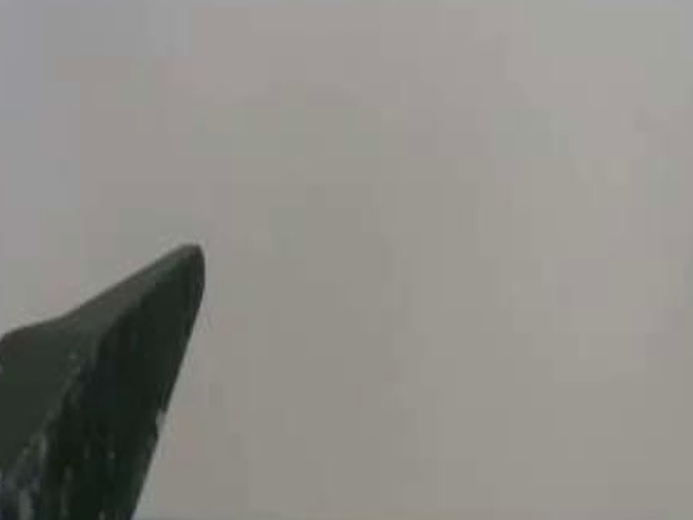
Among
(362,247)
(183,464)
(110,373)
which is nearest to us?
(110,373)

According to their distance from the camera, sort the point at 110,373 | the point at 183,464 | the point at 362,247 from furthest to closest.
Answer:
the point at 183,464 > the point at 362,247 > the point at 110,373

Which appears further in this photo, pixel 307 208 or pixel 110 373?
pixel 307 208

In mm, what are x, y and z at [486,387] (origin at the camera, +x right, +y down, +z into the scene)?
(102, 70, 551)

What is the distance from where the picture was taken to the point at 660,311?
492 mm

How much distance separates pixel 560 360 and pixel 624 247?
0.079m

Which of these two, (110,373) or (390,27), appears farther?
(390,27)

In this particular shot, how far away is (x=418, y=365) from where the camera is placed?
0.560m

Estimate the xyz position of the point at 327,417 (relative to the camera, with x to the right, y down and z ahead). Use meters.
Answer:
(-0.013, 0.091, 0.599)

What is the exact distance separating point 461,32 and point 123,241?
280mm

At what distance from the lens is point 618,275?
1.615 feet

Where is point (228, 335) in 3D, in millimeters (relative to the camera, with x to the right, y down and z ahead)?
(-86, 43, 596)

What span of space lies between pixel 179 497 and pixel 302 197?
0.822 ft

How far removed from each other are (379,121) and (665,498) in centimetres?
29.5

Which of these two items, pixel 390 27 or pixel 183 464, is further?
pixel 183 464

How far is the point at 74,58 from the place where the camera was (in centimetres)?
55.0

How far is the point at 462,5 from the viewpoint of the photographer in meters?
0.462

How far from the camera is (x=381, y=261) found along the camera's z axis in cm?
53.8

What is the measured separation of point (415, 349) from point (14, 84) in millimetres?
312

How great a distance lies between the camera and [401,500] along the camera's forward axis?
608 mm

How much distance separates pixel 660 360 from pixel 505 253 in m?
0.122

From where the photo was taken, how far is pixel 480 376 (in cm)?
54.9

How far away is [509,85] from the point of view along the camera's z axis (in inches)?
18.52
